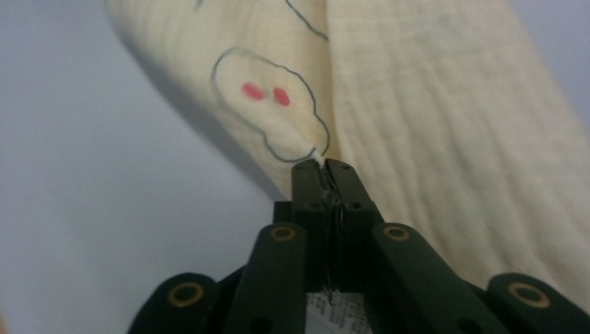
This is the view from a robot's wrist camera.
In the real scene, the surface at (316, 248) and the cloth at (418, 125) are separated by 9.9 centimetres, point to point.
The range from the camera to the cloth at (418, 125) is 14.9 centimetres.
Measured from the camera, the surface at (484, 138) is 13.6 centimetres away.
